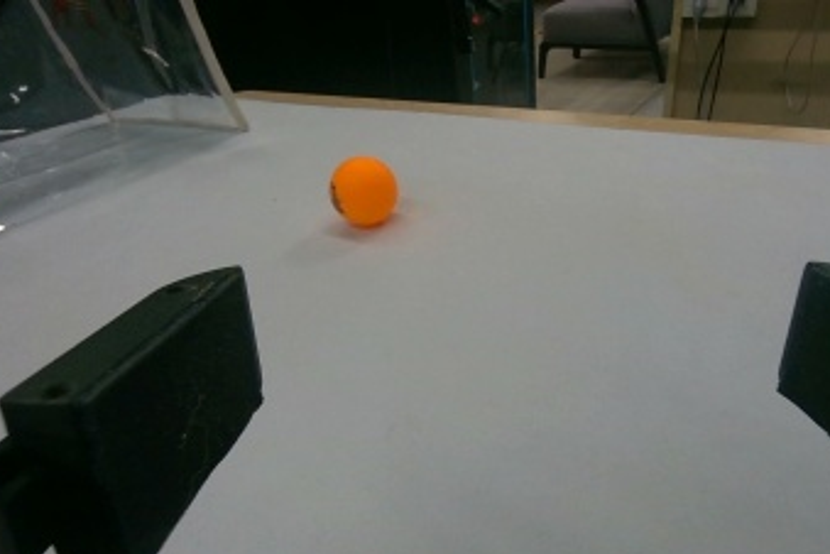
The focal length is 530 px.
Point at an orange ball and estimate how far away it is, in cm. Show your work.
Location: (366, 189)
Edges: (364, 158), (364, 226)
Size in pixels = 226 − 158 = 68 px
Physical size ≈ 4.0 cm
Distance from the camera = focal length × physical size / size in pixels = 530 × 4.0 / 68 = 31.2 cm
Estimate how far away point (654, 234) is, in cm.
27.7
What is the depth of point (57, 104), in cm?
55.5
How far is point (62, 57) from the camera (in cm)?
54.6
